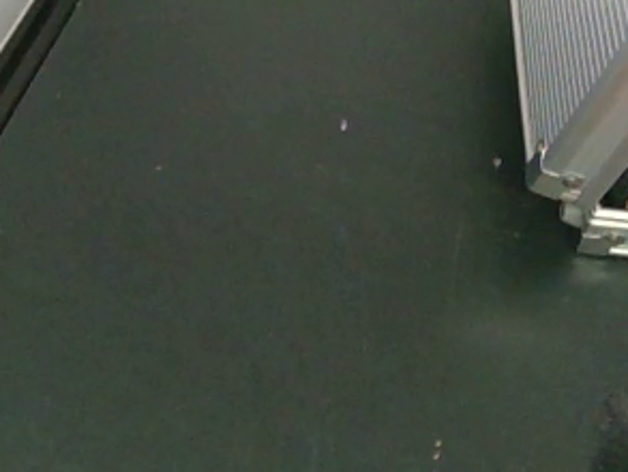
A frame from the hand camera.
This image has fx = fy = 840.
Q: Identify the one closer to the camera: point <292, 423> or point <221, 108>. Tell me briefly.
A: Looks like point <292, 423>.
Q: From where the camera sits, does point <129, 462> lie nearer than point <133, 241>? Reply YES or NO.
A: YES
Q: From the camera's point of view, is point <118, 400> more than 80 centimeters away? Reply YES or NO.
A: NO
Q: What's the range from the camera to point <28, 329>? No need to be exact. Tell me briefly.
A: I'd say 39 centimeters.
Q: From the camera, how far is point <264, 395>? No need to be exact. Tell me briefly.
A: Point <264, 395> sits about 38 centimeters away.
